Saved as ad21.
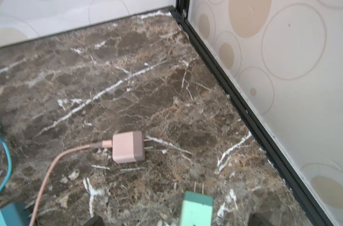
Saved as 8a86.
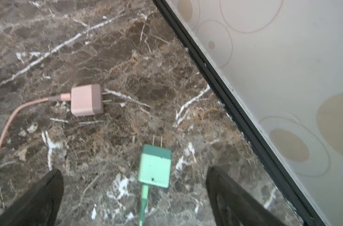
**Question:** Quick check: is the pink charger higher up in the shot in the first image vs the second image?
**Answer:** no

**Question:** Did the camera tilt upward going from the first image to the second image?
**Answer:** no

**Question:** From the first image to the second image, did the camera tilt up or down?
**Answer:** down

